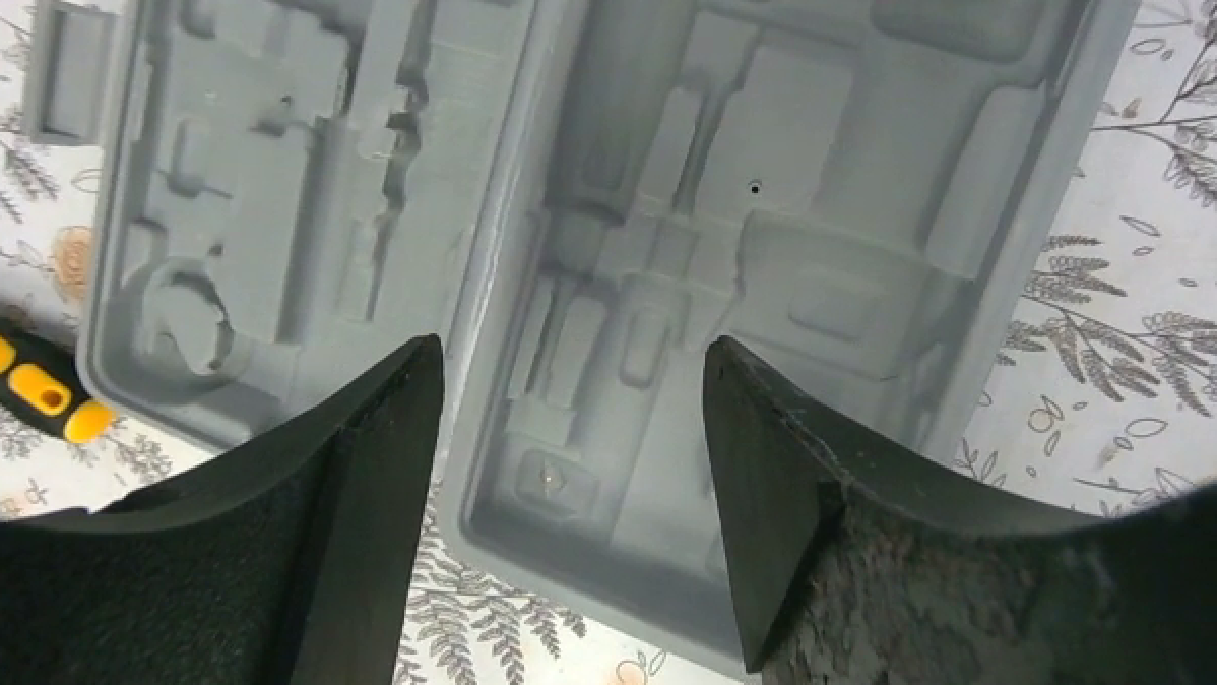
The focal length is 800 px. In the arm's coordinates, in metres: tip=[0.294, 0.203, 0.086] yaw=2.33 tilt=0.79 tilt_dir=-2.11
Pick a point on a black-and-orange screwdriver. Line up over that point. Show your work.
Black-and-orange screwdriver: at (23, 368)
Spot straight below the gripper: (647, 291)
Error right in the picture ≈ -0.204 m
Error up in the picture ≈ -0.030 m
Picture right, in the arm's axes = (cos(yaw), sin(yaw)) = (cos(2.33), sin(2.33)) = (-0.688, 0.725)
Picture up, in the arm's axes = (-sin(yaw), cos(yaw)) = (-0.725, -0.688)
Move = error right × picture right + error up × picture up = -0.204 × (-0.688, 0.725) + (-0.030) × (-0.725, -0.688) = (0.162, -0.127) m
New position = tip + move = (0.294, 0.203) + (0.162, -0.127) = (0.456, 0.076) m
Distance to move = √(0.162² + (-0.127)²) = 0.206 m
Lined up already (within 0.02 m)? 0.206 ≥ 0.02, so no
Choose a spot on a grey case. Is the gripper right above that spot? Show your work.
Grey case: at (754, 90)
Spot straight below the gripper: (647, 291)
Error right in the picture ≈ 0.030 m
Error up in the picture ≈ 0.053 m
Picture right, in the arm's axes = (cos(yaw), sin(yaw)) = (cos(2.33), sin(2.33)) = (-0.688, 0.725)
Picture up, in the arm's axes = (-sin(yaw), cos(yaw)) = (-0.725, -0.688)
Move = error right × picture right + error up × picture up = 0.030 × (-0.688, 0.725) + 0.053 × (-0.725, -0.688) = (-0.059, -0.015) m
New position = tip + move = (0.294, 0.203) + (-0.059, -0.015) = (0.235, 0.188) m
Distance to move = √((-0.059)² + (-0.015)²) = 0.061 m
Lined up (within 0.02 m)? 0.061 ≥ 0.02, so no
